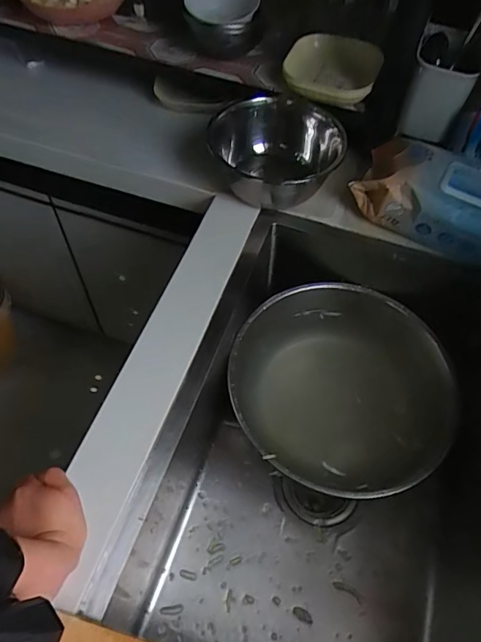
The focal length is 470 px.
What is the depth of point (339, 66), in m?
0.676
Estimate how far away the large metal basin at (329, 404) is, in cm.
68.6
